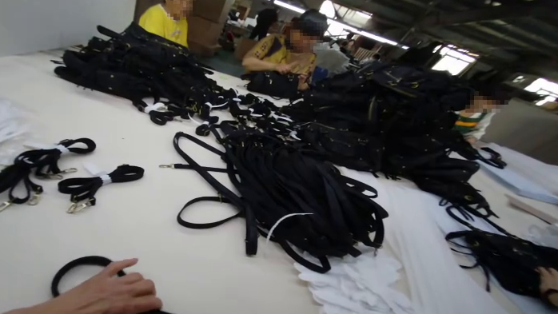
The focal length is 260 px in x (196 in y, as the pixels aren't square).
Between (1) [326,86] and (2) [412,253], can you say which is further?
(1) [326,86]

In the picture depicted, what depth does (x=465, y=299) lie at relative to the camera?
607mm

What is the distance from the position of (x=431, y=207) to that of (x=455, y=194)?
23.0cm

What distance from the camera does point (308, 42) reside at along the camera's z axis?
1604mm

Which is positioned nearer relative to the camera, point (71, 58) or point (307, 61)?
point (71, 58)

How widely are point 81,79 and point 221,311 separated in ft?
3.240

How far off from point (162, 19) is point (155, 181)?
1.615 meters

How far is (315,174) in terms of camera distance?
0.641m

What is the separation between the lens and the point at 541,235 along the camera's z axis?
1.207 metres

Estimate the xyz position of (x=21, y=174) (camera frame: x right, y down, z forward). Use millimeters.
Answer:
(-503, 47, 412)

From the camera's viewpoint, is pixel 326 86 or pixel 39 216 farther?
pixel 326 86

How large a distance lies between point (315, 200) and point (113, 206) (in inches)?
16.88

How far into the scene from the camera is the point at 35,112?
0.559m

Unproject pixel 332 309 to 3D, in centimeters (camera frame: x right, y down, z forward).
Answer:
(8.8, 35.0, 45.5)

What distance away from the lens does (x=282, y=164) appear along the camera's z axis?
2.261 ft

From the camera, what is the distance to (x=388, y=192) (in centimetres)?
95.8

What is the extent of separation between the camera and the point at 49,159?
46.1 centimetres

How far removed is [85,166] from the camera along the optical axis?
511mm

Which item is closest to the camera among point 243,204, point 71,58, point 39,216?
point 39,216

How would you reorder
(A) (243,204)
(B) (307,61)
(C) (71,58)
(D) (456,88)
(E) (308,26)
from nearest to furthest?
(A) (243,204)
(C) (71,58)
(D) (456,88)
(E) (308,26)
(B) (307,61)

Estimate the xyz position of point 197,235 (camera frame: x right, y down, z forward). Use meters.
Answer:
(-0.160, 0.205, 0.475)

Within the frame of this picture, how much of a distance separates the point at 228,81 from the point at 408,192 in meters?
1.143

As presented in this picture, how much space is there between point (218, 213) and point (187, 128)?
463 mm
